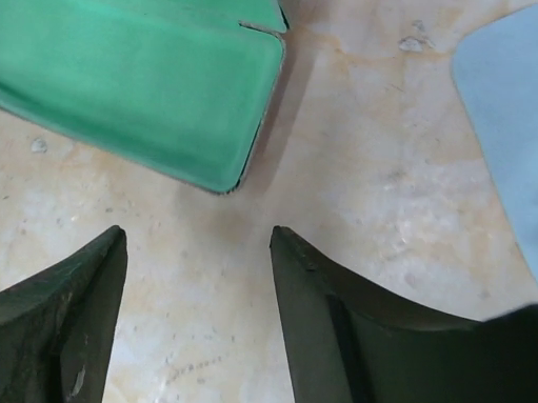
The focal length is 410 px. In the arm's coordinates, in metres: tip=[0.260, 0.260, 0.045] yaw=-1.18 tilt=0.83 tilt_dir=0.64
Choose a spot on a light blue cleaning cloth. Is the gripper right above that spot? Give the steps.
Light blue cleaning cloth: at (500, 64)
Spot straight below the gripper: (222, 218)
Gap right in the image ≈ 0.104 m
Gap up in the image ≈ 0.062 m
Image right, in the arm's axes = (cos(yaw), sin(yaw)) = (cos(-1.18), sin(-1.18)) = (0.381, -0.925)
Image up, in the arm's axes = (-sin(yaw), cos(yaw)) = (0.925, 0.381)
Move = gap right · image right + gap up · image up = 0.104 · (0.381, -0.925) + 0.062 · (0.925, 0.381) = (0.097, -0.073) m
Target = tip + move = (0.260, 0.260) + (0.097, -0.073) = (0.357, 0.187) m
Length of the move = √(0.097² + (-0.073)²) = 0.121 m
Lined up (within 0.02 m)? 0.121 ≥ 0.02, so no
